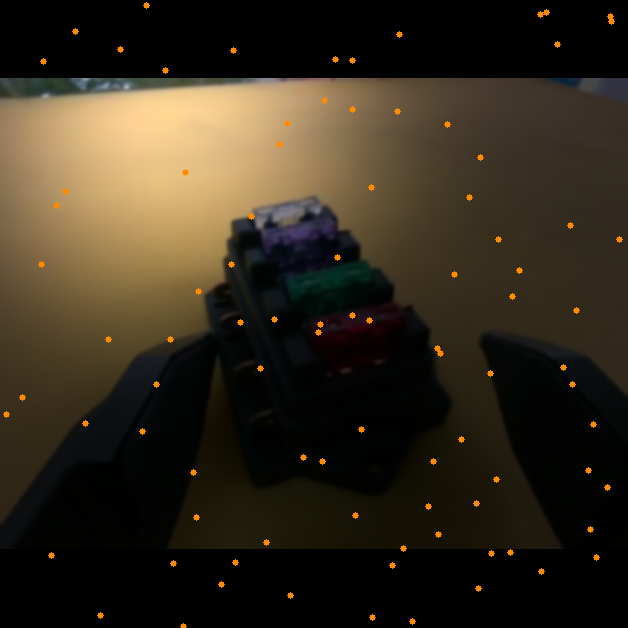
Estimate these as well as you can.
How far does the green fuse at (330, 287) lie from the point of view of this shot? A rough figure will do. approximately 9 centimetres
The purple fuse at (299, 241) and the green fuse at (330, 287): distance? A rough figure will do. approximately 2 centimetres
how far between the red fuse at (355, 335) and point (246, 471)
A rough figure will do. approximately 4 centimetres
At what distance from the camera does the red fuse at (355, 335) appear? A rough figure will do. approximately 8 centimetres
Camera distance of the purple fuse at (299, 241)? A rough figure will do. approximately 11 centimetres
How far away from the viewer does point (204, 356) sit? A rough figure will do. approximately 10 centimetres
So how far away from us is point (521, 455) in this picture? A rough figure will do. approximately 9 centimetres
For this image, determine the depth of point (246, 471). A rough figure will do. approximately 9 centimetres
